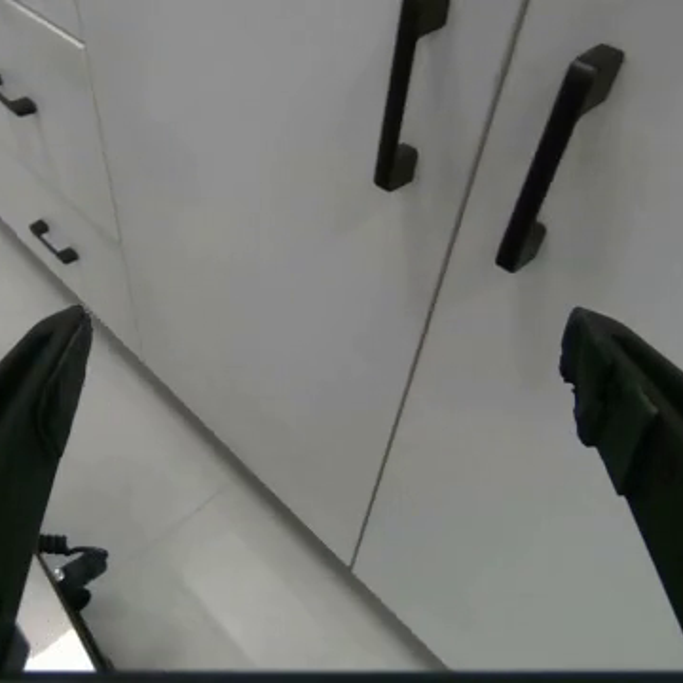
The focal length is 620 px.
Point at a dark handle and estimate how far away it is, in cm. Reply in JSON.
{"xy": [590, 73], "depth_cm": 22.3}
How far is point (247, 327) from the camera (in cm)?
58.9
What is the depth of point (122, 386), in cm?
95.8
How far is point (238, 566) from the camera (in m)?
0.782
